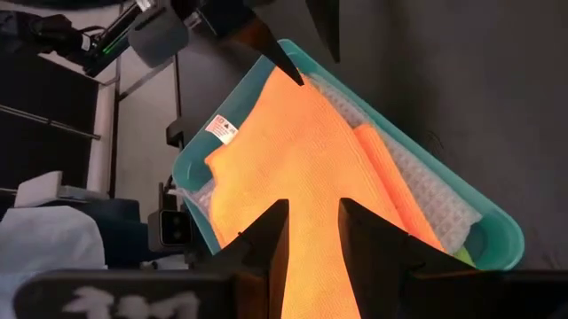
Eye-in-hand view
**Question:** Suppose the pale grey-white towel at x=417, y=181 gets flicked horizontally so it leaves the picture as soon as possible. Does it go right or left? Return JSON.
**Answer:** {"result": "right"}

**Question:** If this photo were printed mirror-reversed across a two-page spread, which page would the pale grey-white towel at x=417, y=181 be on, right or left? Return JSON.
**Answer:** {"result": "left"}

